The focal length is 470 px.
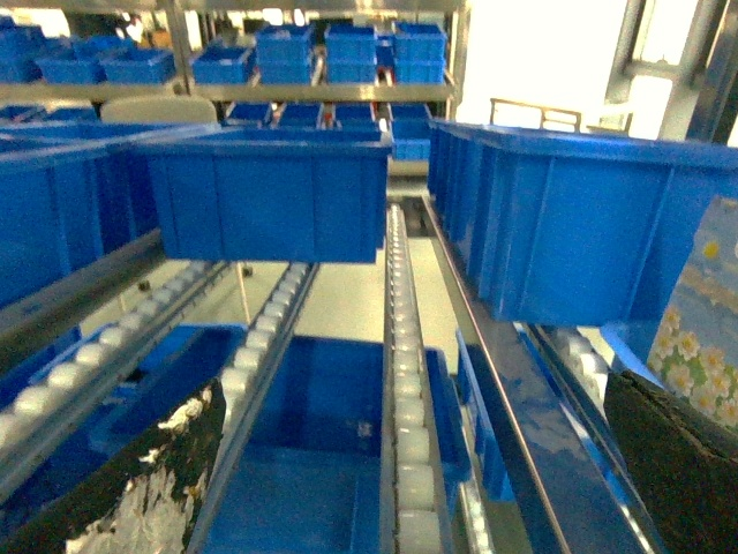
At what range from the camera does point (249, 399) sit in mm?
382

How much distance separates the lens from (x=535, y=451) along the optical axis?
0.903 feet

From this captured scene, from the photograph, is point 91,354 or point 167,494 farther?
point 91,354

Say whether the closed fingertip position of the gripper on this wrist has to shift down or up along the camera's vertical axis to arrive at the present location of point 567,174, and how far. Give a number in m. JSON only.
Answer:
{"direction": "up", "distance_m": 0.117}

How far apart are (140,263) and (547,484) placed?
58.4 centimetres

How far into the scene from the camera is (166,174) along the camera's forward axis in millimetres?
617

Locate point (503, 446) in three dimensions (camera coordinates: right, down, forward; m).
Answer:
(0.084, 0.109, 0.323)

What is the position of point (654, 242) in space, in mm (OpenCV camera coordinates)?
(238, -41, 407)

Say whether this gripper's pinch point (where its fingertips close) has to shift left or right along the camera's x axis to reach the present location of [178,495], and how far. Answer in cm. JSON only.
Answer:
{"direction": "left", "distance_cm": 4.4}

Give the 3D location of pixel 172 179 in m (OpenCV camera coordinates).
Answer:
(-0.282, -0.147, 0.620)

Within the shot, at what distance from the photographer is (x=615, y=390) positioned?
0.103 m

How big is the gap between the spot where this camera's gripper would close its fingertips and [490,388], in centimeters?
27.9

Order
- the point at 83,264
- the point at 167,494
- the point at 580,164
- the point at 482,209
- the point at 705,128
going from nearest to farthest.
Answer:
1. the point at 167,494
2. the point at 580,164
3. the point at 482,209
4. the point at 83,264
5. the point at 705,128

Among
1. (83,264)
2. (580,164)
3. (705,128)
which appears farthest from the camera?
(705,128)

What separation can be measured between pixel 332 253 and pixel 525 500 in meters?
0.465

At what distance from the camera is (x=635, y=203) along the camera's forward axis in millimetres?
392

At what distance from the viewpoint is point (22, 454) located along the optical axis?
1.055 feet

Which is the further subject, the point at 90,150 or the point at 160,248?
the point at 160,248

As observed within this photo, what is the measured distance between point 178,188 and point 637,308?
571mm

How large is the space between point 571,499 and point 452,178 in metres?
0.510

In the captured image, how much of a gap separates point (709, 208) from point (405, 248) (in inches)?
19.03

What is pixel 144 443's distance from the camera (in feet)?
0.248

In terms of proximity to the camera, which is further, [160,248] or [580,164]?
[160,248]

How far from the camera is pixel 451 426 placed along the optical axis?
2.218ft

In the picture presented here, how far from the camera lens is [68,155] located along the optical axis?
51.4cm

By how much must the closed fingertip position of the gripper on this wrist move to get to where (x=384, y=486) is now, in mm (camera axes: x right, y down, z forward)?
(-8, 108, 206)

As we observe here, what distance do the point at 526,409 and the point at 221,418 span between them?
0.847ft
